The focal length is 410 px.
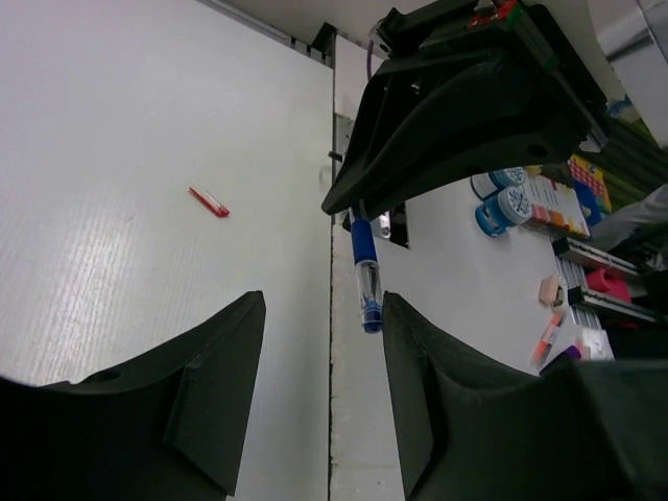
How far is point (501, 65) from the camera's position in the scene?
0.135 metres

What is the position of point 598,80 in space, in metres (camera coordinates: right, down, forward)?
(0.094, -0.062, 0.147)

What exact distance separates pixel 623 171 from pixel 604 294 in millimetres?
3514

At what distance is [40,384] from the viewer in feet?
1.042

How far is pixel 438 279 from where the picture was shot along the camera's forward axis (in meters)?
0.604

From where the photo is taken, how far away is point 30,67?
0.420m

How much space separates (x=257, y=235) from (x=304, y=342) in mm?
135

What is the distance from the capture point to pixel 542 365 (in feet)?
2.103

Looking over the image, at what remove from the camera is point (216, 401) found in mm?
95

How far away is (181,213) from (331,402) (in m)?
0.259

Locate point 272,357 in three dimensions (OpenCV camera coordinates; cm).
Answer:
(-6.8, 11.1, 42.5)

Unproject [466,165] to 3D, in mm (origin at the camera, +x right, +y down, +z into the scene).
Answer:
(58, -39, 185)

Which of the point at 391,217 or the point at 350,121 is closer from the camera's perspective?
the point at 391,217

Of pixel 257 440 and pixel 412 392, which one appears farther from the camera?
pixel 257 440

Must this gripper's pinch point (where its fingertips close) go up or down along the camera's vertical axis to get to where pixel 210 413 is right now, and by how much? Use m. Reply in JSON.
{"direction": "down", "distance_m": 0.018}

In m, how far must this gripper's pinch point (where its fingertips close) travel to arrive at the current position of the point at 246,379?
0.038

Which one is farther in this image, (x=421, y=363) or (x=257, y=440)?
(x=257, y=440)

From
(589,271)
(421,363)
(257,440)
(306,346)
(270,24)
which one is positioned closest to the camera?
(421,363)

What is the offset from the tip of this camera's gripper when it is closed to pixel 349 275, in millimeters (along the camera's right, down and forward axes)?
(21, 12, 370)

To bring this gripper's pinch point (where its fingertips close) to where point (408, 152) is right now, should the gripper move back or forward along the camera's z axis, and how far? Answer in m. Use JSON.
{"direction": "forward", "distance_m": 0.037}

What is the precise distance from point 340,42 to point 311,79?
0.141 meters

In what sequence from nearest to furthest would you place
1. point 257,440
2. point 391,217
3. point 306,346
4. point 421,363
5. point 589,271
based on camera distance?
point 421,363, point 257,440, point 306,346, point 391,217, point 589,271

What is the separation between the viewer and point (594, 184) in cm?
298.8

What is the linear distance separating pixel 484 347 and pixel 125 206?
1.651 ft

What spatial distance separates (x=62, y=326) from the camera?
341 mm

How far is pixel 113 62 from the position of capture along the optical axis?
47.4cm

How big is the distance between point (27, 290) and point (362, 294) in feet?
1.054
